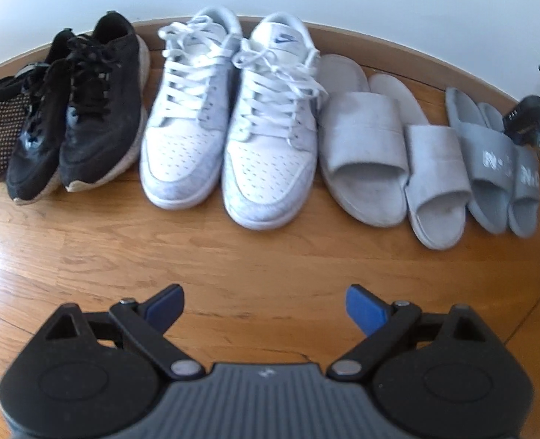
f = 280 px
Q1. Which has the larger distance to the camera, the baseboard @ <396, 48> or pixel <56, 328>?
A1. The baseboard @ <396, 48>

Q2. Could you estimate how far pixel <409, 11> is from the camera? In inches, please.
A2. 11.0 in

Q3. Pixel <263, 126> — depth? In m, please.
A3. 0.233 m

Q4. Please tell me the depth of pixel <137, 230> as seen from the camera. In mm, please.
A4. 257 mm

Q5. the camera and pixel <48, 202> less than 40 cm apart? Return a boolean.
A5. True

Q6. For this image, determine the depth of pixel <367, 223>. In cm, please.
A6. 26.4 cm

